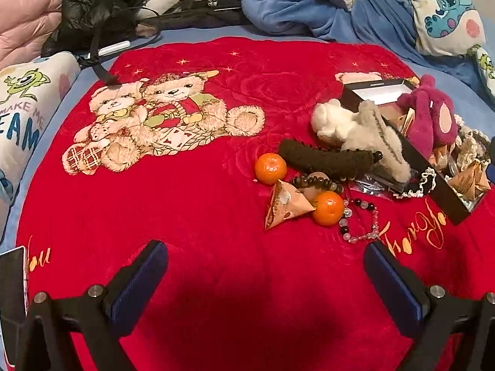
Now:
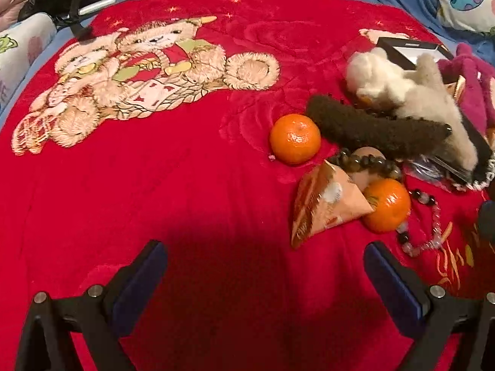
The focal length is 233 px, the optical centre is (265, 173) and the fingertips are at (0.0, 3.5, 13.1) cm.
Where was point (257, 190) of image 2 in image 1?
[245, 200]
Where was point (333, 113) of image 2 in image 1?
[294, 151]
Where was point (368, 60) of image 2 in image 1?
[325, 109]
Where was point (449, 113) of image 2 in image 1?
[381, 143]
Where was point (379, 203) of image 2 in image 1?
[318, 205]
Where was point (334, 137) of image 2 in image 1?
[297, 166]
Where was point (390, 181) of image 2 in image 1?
[329, 192]
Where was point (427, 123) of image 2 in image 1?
[361, 152]
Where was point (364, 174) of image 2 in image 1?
[312, 189]
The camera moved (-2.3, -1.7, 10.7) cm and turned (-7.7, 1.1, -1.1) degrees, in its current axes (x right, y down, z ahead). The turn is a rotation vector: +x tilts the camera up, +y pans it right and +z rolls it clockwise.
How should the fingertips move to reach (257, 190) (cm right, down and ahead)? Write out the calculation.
Same point in image 1: (245, 200)
Lens distortion: small
With the camera's turn undone = (245, 200) rotated by (7.7, -1.1, 1.1) degrees = (240, 168)
Disparity in y = 168 − 190 = -22 px
Pixels from centre = 168 − 173 = -5 px
Depth = (focal length × move down − pixels from centre × move ahead) ÷ disparity = (233 × (-1.7) − (-5) × 10.7) ÷ (-22) = (-396.1 − (-53.5)) ÷ (-22) = -342.6 ÷ (-22) = 15.6 cm
Right of the camera = (x − centre x) × depth ÷ focal length = (257 − 265) × 15.6 ÷ 233 = -0.5 cm
Down from the camera = (y − centre y) × depth ÷ focal length = (190 − 173) × 15.6 ÷ 233 = 1.1 cm
Offset = (right, down, depth) − fingertips = (-0.5, 1.1, 15.6) − (0.0, 3.5, 13.1) = (-0.5, -2.4, 2.5) cm
Would the fingertips close on that exact spot? no
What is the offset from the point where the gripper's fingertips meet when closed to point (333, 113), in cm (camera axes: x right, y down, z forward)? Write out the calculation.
Same point in image 1: (294, 151)
Lens distortion: too large to triangulate
Estimated depth ≈ 17.8 cm
Right of the camera ≈ 5.5 cm
Down from the camera ≈ -4.8 cm
Offset = (right, down, depth) − fingertips = (5.5, -4.8, 17.8) − (0.0, 3.5, 13.1) = (5.5, -8.3, 4.7) cm
Would the fingertips close on that exact spot? no
